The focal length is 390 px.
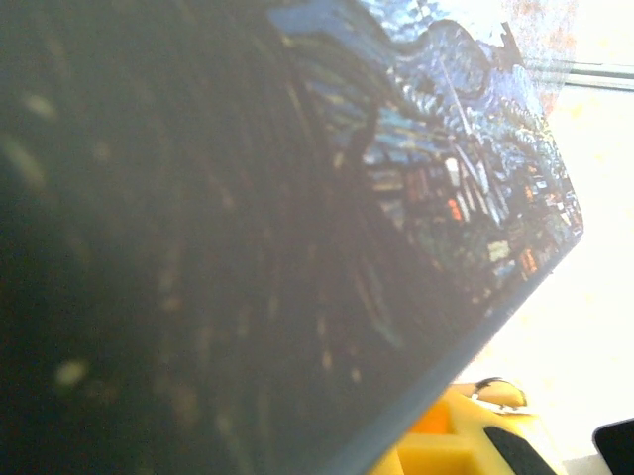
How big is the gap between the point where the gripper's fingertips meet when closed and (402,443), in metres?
0.037

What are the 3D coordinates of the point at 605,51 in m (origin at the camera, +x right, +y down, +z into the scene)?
(0.452, -0.287, 0.594)

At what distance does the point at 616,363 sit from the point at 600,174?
287mm

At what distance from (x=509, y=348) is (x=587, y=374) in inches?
4.11

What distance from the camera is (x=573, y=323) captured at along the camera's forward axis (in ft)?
1.906

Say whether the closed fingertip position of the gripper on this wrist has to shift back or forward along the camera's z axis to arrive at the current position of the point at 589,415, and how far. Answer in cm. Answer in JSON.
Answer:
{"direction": "forward", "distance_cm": 45.0}

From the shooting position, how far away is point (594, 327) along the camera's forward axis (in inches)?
22.28

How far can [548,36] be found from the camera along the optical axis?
0.450 m

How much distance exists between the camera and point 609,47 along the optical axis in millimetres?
586

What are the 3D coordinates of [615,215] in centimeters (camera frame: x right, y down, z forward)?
(46.2, -3.5, 58.7)

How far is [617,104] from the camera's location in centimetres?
62.0

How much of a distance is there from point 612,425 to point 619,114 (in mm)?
643

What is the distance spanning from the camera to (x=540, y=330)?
1.971 ft

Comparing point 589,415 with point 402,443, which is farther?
point 589,415

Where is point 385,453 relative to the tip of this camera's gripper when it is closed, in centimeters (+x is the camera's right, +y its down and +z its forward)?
(1.0, -0.2, -3.5)

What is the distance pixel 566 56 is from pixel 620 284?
0.337m

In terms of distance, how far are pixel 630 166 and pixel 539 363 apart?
1.093 feet

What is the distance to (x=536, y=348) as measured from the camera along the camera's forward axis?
596mm

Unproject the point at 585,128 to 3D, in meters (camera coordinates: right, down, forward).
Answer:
(0.452, -0.183, 0.637)

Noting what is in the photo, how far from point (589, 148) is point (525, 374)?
37.7 cm

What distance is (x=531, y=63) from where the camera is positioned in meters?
0.442

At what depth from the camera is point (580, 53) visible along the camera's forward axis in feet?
1.994
